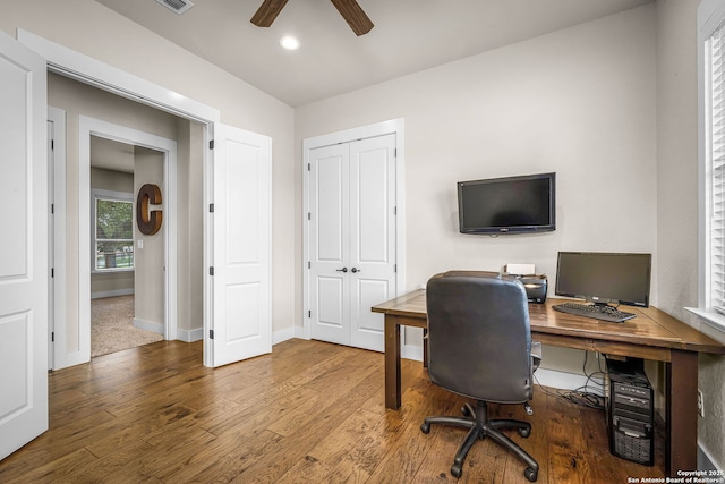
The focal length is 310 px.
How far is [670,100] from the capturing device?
2.02 metres

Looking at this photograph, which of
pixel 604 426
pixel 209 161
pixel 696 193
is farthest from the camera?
pixel 209 161

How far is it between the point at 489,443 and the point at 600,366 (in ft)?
4.09

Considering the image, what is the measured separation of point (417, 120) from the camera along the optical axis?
3.21m

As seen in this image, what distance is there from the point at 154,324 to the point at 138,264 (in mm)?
886

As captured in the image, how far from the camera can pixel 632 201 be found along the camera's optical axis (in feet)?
7.63

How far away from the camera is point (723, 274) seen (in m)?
1.50

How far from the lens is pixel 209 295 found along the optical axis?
3074 mm

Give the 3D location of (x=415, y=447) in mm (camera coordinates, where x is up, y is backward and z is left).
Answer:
(-1217, -1828, -313)

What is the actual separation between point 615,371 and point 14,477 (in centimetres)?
336

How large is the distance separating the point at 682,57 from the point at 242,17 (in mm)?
2981

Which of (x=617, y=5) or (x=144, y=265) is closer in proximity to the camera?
(x=617, y=5)

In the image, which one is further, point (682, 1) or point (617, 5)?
point (617, 5)

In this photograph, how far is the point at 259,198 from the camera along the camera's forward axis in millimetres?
3434

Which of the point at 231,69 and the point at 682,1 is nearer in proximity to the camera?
the point at 682,1

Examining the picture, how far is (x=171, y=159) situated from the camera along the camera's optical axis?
13.0 ft

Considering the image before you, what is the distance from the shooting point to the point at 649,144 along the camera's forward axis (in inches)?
89.4

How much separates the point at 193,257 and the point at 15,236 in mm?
2037

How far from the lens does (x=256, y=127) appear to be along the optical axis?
142 inches

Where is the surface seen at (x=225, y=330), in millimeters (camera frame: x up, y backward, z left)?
(-890, -3102, 1374)

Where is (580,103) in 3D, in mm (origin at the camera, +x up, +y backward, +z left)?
(1118, -2492, -1764)

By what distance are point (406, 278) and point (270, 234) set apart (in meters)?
1.61

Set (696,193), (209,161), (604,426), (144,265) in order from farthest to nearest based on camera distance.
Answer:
(144,265) > (209,161) > (604,426) > (696,193)
